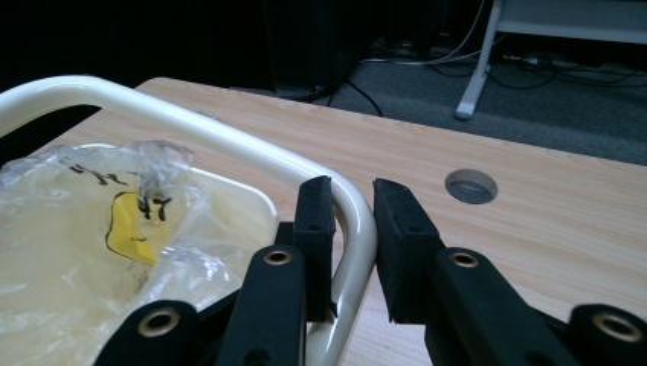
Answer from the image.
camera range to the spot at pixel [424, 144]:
38.5 cm
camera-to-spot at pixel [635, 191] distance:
30.7 cm
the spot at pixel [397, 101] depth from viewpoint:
160.5 cm
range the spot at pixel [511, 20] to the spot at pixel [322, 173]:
173.3 cm
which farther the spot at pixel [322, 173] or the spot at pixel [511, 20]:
The spot at pixel [511, 20]
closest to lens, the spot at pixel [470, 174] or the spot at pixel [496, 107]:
The spot at pixel [470, 174]
